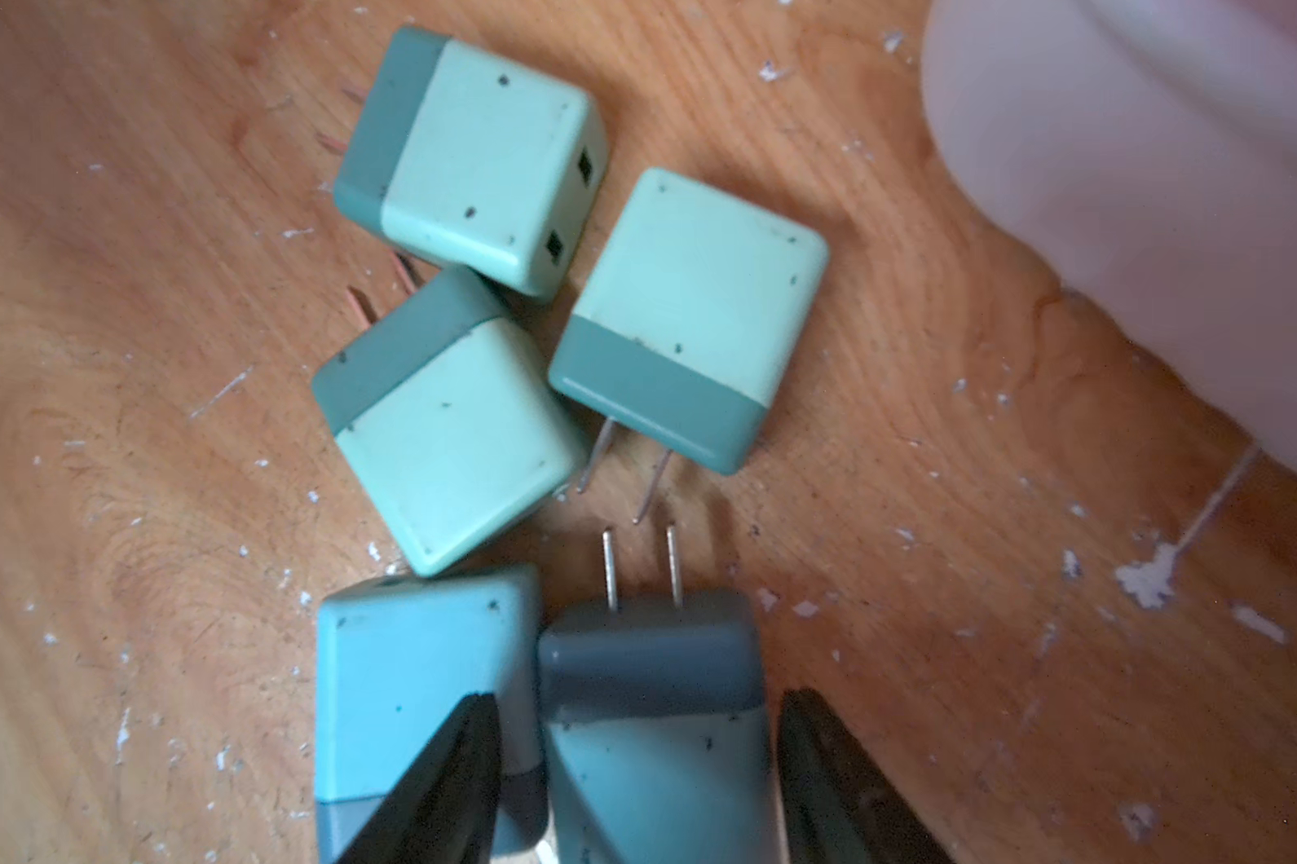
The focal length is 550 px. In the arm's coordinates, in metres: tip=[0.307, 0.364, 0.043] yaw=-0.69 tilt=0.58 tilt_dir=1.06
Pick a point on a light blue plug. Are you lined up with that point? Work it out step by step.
Light blue plug: at (653, 779)
Spot straight below the gripper: (642, 722)
Gap right in the image ≈ 0.002 m
Gap up in the image ≈ -0.006 m
Image right, in the arm's axes = (cos(yaw), sin(yaw)) = (cos(-0.69), sin(-0.69)) = (0.771, -0.637)
Image up, in the arm's axes = (-sin(yaw), cos(yaw)) = (0.637, 0.771)
Move = gap right × image right + gap up × image up = 0.002 × (0.771, -0.637) + (-0.006) × (0.637, 0.771) = (-0.002, -0.006) m
Target = tip + move = (0.307, 0.364) + (-0.002, -0.006) = (0.305, 0.358) m
Length of the move = √((-0.002)² + (-0.006)²) = 0.006 m
Lined up (within 0.02 m)? 0.006 < 0.02, so yes
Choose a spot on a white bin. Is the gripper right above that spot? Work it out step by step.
White bin: at (1144, 187)
Spot straight below the gripper: (642, 722)
Gap right in the image ≈ 0.072 m
Gap up in the image ≈ 0.078 m
Image right, in the arm's axes = (cos(yaw), sin(yaw)) = (cos(-0.69), sin(-0.69)) = (0.771, -0.637)
Image up, in the arm's axes = (-sin(yaw), cos(yaw)) = (0.637, 0.771)
Move = gap right × image right + gap up × image up = 0.072 × (0.771, -0.637) + 0.078 × (0.637, 0.771) = (0.105, 0.014) m
Target = tip + move = (0.307, 0.364) + (0.105, 0.014) = (0.412, 0.378) m
Length of the move = √(0.105² + 0.014²) = 0.106 m
Lined up (within 0.02 m)? 0.106 ≥ 0.02, so no
